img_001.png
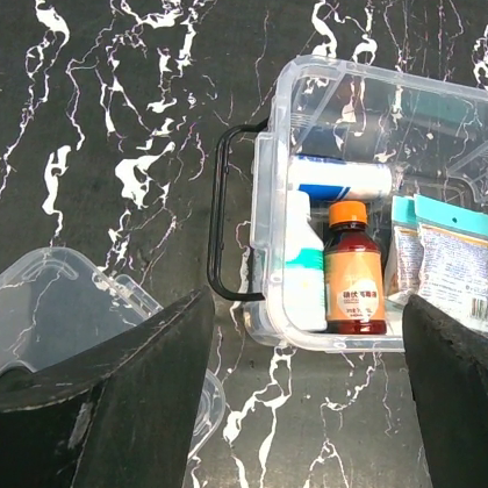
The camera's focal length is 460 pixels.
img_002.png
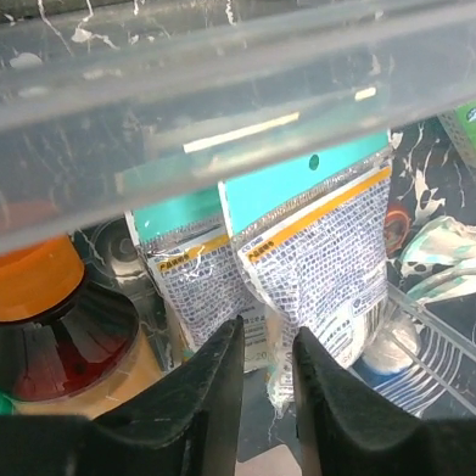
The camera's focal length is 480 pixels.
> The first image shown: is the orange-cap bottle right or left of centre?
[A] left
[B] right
B
